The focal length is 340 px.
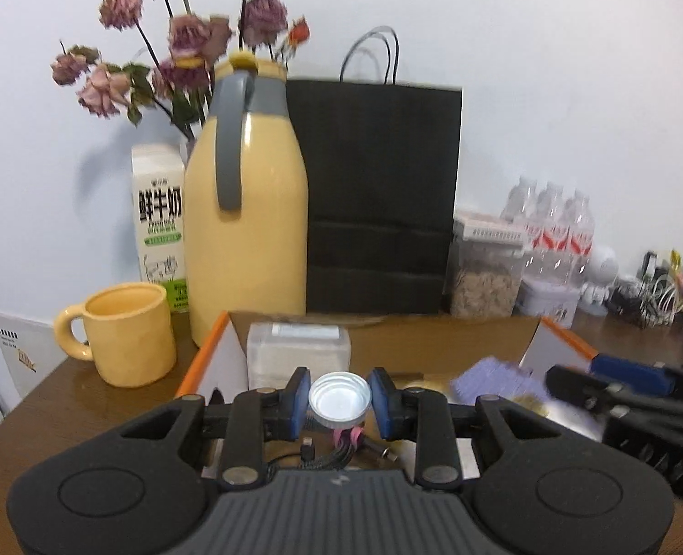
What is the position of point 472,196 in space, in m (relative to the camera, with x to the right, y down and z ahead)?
(0.225, -0.141, 0.544)

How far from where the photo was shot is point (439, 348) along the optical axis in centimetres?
31.4

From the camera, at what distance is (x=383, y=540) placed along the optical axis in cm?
4.1

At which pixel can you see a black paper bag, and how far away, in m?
(380, 201), 0.442 m

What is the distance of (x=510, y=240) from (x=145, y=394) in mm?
455

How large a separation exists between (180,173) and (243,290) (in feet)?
0.649

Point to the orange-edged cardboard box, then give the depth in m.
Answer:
[206, 348], 0.227 m

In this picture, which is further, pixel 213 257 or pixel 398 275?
pixel 398 275

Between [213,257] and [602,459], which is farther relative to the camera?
[213,257]

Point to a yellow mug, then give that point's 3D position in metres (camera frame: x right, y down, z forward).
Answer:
(124, 334), at (-0.195, 0.049, 0.258)

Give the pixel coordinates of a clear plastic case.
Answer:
(298, 354)

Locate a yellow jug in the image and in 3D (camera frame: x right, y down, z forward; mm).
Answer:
[248, 215], at (-85, -57, 301)

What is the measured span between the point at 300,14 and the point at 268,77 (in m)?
0.287

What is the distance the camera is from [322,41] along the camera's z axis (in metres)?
0.465

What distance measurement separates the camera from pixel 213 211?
295mm

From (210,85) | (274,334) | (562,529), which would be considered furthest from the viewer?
(210,85)

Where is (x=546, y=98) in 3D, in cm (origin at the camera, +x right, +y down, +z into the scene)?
(37.3, -33.1, 47.8)

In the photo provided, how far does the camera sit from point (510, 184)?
533mm

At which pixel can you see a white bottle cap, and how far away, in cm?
(340, 398), 13.1 cm

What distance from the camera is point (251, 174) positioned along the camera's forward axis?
0.294 m

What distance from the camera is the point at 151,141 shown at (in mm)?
516

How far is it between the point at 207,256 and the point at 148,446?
27.2cm

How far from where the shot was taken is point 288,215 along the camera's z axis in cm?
32.9
